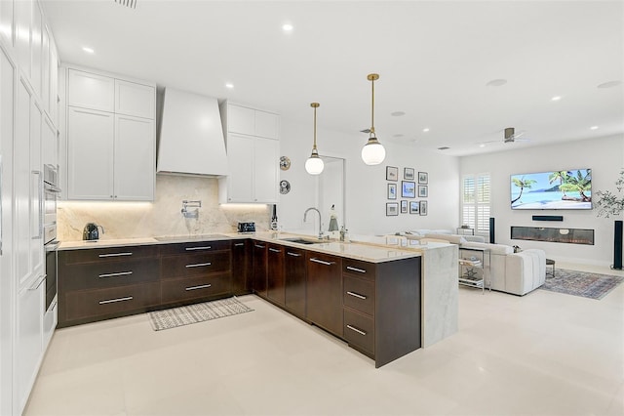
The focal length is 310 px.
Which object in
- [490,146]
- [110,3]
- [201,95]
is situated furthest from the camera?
[490,146]

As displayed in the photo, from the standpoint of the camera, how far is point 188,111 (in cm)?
436

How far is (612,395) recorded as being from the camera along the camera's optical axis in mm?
2168

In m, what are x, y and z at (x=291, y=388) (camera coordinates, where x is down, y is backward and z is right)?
(1.32, -2.26, -0.15)

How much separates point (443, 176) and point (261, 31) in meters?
7.57

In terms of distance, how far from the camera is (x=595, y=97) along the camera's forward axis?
14.7 feet

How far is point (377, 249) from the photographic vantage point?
10.1ft

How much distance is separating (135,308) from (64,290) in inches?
28.8

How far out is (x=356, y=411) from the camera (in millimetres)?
1994

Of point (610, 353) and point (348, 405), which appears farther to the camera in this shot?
point (610, 353)

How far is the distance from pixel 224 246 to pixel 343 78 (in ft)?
9.01

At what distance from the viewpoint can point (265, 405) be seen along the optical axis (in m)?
2.06

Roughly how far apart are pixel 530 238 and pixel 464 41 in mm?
7146

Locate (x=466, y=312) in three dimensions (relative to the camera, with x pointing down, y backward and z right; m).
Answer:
(1.31, -3.90, 1.95)

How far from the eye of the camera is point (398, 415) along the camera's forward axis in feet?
6.44

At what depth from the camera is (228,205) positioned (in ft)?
16.6

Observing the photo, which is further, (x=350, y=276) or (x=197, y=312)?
(x=197, y=312)

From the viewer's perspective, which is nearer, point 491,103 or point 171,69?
point 171,69

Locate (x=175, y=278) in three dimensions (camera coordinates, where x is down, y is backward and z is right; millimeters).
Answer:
(902, -3943, -1736)

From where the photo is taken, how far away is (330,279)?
3.07 m

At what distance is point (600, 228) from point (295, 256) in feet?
25.1

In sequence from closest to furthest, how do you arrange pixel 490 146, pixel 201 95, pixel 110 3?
pixel 110 3
pixel 201 95
pixel 490 146

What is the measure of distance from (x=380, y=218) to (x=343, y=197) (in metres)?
1.28
